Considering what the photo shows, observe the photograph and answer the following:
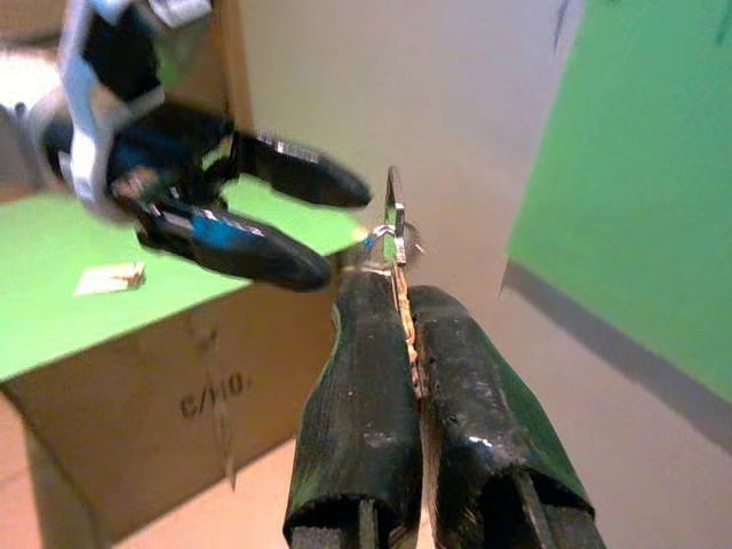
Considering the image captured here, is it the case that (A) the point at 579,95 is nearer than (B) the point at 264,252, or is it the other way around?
(B) the point at 264,252

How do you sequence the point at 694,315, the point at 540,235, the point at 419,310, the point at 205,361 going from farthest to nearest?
the point at 205,361
the point at 540,235
the point at 694,315
the point at 419,310

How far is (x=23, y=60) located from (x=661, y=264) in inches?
15.90

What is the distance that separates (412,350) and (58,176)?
0.636 ft

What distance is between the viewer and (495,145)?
0.451 metres

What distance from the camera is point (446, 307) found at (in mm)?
79

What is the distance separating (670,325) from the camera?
35.5 cm

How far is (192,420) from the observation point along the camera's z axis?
803 mm

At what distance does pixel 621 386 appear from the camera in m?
0.432

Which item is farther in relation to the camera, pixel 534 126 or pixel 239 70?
pixel 239 70

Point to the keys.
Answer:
[392, 224]

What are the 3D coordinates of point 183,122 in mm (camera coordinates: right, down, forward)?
(-77, -62, 199)

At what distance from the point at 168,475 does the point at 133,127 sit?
0.831 m

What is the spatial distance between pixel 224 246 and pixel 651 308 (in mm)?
340

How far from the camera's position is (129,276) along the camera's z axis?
622 mm

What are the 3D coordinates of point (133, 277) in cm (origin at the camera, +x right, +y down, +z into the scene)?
(-30.7, 1.2, 62.3)

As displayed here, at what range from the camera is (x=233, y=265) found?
0.595 ft

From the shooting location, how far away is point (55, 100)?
18.8cm
